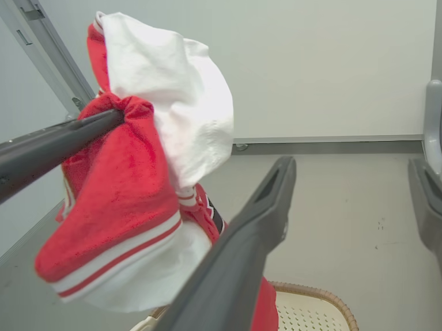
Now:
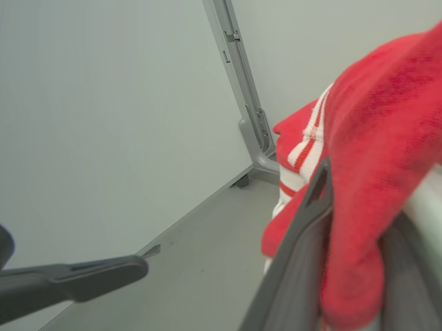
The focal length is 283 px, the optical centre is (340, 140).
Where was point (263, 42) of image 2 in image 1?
[76, 14]
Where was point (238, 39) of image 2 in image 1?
[42, 14]
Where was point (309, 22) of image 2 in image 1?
out of view
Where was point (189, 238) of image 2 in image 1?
[32, 274]
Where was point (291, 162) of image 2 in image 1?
moved
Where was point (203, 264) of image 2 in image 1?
[54, 298]
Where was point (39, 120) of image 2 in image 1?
out of view
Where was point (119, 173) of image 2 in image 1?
out of view
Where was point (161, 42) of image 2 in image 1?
out of view
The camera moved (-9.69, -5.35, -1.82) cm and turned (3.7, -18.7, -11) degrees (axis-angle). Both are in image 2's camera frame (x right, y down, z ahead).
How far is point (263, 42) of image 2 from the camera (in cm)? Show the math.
Same point in image 1: (76, 14)
Lens distortion: too large to triangulate
Depth by eye ~ 88.0 cm
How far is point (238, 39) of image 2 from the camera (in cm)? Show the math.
Same point in image 1: (42, 14)
Lens distortion: too large to triangulate
Depth by eye ~ 91.2 cm
